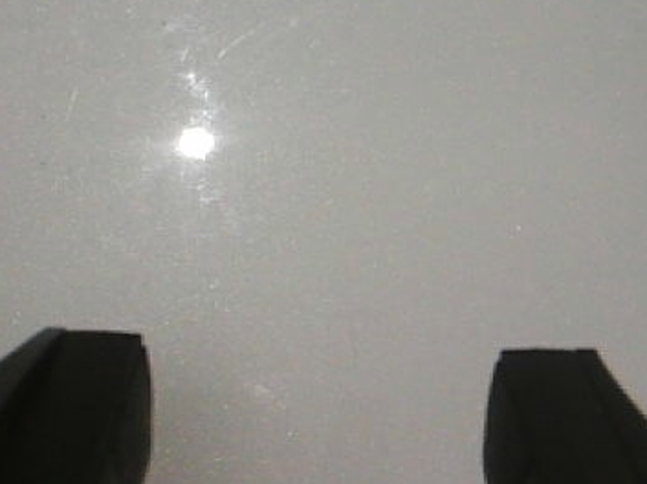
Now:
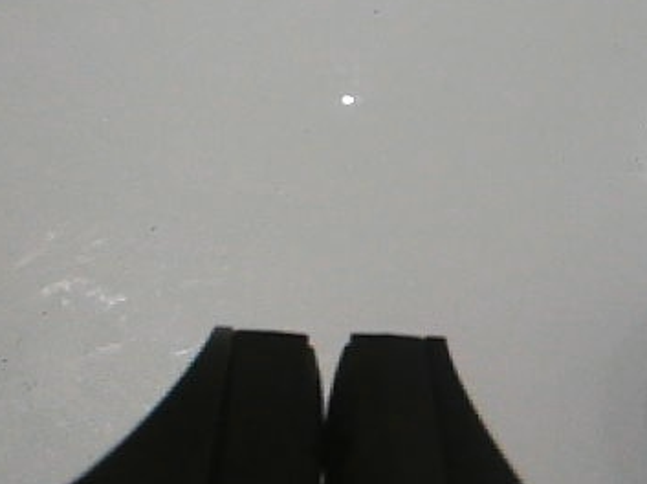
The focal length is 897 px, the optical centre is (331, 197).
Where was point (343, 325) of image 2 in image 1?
[366, 2]
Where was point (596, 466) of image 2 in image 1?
out of view
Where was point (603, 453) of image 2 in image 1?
out of view
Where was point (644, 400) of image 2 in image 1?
out of view
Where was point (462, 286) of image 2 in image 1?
out of view
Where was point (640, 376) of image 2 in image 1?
out of view
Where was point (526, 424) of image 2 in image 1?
[603, 133]
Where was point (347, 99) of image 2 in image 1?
out of view
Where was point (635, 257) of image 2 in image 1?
out of view
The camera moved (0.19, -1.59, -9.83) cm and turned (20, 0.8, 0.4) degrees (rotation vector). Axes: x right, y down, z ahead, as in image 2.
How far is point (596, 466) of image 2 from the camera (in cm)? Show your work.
Same point in image 1: out of view, so can't triangulate
Estimated depth: about 37.0 cm
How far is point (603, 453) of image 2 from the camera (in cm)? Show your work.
Same point in image 1: out of view, so can't triangulate
Estimated depth: about 37.5 cm
